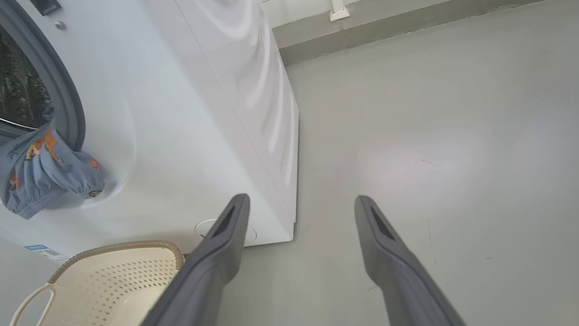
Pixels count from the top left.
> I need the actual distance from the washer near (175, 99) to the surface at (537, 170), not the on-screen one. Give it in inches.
Around 22.1 in, point to point.
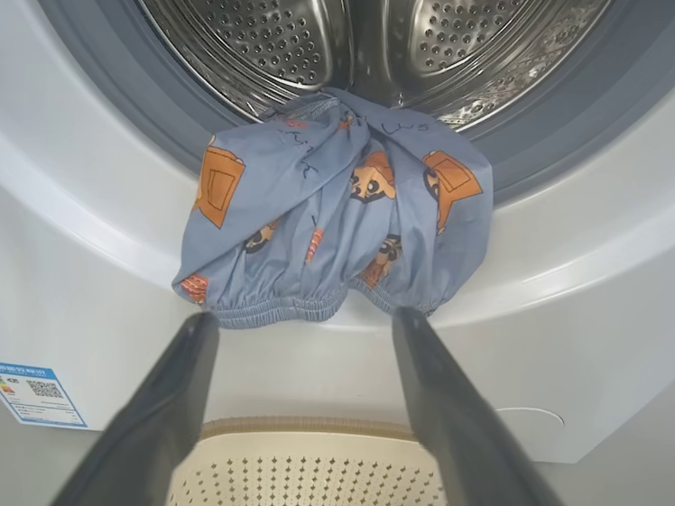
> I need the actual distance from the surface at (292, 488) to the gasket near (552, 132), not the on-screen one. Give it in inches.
Around 13.7 in, point to point.
